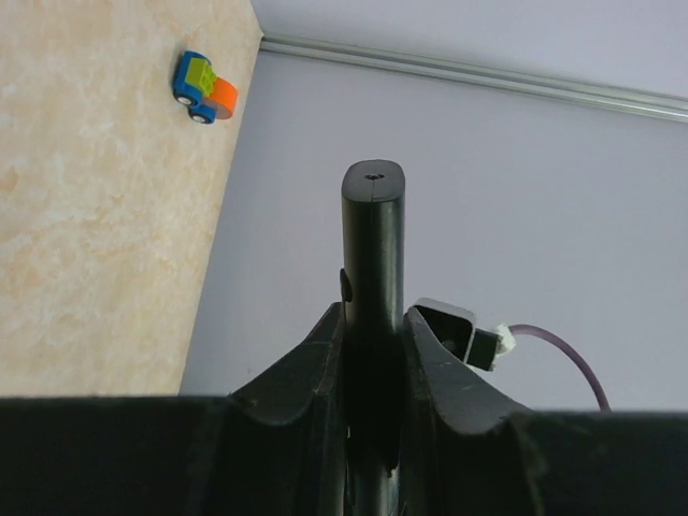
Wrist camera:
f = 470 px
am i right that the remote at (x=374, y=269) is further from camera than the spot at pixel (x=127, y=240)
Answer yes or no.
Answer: no
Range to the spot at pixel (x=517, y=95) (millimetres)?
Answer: The camera is 870 millimetres from the spot at pixel (x=517, y=95).
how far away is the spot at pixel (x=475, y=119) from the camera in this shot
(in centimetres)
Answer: The depth is 86.6 centimetres.
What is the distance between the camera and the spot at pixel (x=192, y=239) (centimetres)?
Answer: Roughly 70.6 centimetres from the viewpoint.
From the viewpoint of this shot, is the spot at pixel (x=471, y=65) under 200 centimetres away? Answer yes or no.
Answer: yes
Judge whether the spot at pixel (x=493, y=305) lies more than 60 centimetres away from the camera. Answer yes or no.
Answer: yes
